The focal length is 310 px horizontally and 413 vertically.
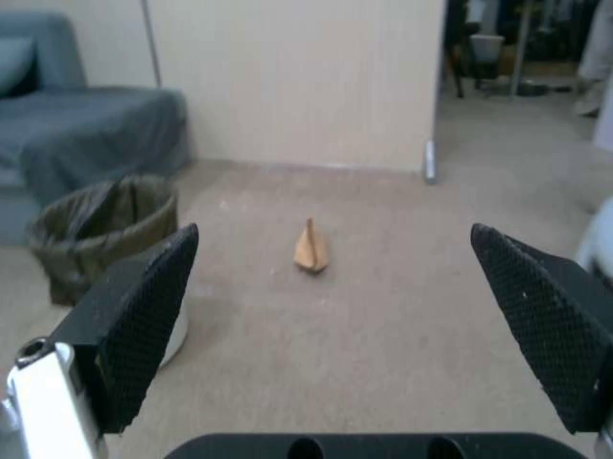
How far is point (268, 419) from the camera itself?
1.793ft

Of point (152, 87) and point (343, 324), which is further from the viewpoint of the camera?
point (152, 87)

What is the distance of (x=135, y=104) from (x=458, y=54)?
3.037 metres

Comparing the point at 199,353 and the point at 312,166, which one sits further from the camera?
the point at 312,166

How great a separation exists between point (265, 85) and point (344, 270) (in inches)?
36.01

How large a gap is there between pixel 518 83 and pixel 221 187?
2904 mm

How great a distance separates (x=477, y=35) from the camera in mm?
3443

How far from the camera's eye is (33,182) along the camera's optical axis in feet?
3.073

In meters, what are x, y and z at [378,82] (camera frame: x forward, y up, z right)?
(1.384, 0.498, 0.323)

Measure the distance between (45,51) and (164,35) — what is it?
607 millimetres

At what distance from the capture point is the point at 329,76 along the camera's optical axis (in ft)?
4.671

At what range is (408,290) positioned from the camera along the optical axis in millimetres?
814

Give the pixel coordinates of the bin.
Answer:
[102,236]

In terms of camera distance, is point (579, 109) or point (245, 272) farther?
point (579, 109)

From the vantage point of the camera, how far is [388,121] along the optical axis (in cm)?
143.7

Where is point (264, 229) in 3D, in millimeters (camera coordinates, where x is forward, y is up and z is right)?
(1107, 4, -151)

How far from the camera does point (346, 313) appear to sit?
759 mm

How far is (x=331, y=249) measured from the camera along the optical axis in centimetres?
98.6
